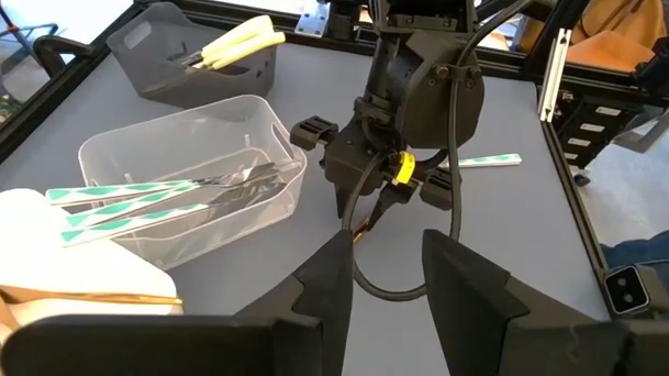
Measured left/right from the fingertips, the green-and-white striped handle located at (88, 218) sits 22.3 cm to the left.
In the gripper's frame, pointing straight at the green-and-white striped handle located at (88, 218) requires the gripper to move down.
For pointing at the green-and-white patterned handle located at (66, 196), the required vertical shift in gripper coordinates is down.
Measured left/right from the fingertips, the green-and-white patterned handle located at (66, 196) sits 24.5 cm to the left.
